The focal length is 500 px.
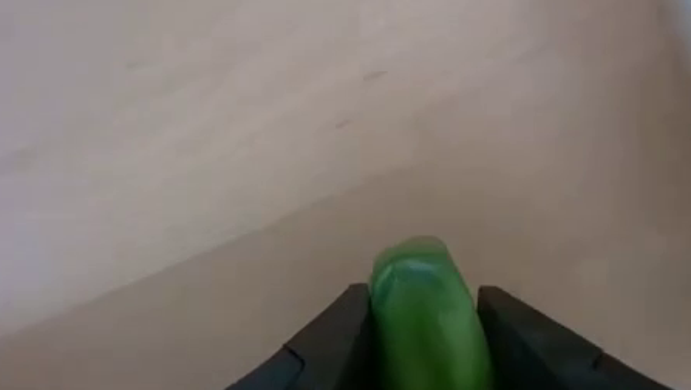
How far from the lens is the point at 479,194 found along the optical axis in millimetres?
148

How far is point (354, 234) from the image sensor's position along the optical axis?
150 millimetres

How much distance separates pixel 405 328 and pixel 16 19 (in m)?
0.139

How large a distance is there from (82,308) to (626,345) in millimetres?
171

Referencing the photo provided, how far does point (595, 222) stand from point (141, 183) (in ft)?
0.448

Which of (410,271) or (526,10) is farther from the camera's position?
(526,10)

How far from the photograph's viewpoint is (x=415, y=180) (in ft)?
0.486

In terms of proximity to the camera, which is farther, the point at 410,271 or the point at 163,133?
the point at 163,133

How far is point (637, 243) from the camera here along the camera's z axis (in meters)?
0.150

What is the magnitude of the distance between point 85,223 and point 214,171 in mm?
42

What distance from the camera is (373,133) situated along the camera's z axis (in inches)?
5.77

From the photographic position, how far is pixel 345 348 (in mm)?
74

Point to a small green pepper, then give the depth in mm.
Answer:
(425, 322), 87 mm

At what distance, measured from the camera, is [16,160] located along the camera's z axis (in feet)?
0.487

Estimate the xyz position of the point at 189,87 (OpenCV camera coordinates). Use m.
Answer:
(-0.044, -0.030, 0.145)

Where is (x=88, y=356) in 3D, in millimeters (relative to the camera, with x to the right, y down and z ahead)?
(-80, 51, 156)

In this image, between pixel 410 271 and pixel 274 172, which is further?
pixel 274 172

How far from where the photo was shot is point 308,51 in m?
0.144
